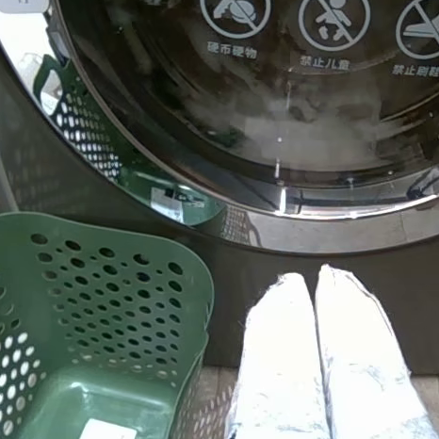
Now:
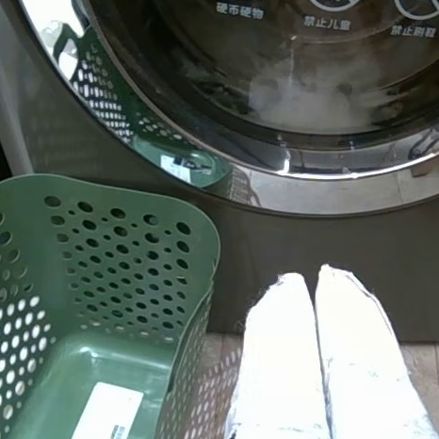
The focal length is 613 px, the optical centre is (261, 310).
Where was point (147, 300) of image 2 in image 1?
[139, 337]
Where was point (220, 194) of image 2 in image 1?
[213, 233]
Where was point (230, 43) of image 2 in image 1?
[221, 80]
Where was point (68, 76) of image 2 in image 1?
[48, 112]
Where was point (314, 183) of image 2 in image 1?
[311, 222]
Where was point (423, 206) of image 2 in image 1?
[429, 243]
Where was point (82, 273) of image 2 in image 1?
[72, 309]
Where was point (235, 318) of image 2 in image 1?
[233, 351]
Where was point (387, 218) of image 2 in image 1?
[389, 254]
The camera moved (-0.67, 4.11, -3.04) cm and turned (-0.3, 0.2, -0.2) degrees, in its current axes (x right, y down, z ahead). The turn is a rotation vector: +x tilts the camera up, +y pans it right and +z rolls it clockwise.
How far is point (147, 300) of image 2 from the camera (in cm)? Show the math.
Same point in image 1: (139, 337)
Lens distortion: small
Corrected for the turn = (139, 337) rotated by (0.3, -0.2, 0.2) degrees = (137, 333)
Disparity in y = 333 - 300 = 33 px
Pixels from centre = 333 - 310 = 23 px
Depth = (focal length * move down - pixels from centre * move ahead) / disparity = (613 * 4.11 - 23 * (-3.04)) / 33 = (2519.43 - (-69.92)) / 33 = 2589.35 / 33 = 78.5 cm
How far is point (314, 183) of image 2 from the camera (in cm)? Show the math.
Same point in image 1: (311, 222)
Lens distortion: small
Corrected for the turn = (311, 222) rotated by (0.3, -0.2, 0.2) degrees = (309, 219)
Disparity in y = 219 - 183 = 36 px
Pixels from centre = 219 - 310 = -91 px
Depth = (focal length * move down - pixels from centre * move ahead) / disparity = (613 * 4.11 - (-91) * (-3.04)) / 36 = (2519.43 - 276.64) / 36 = 2242.79 / 36 = 62.3 cm
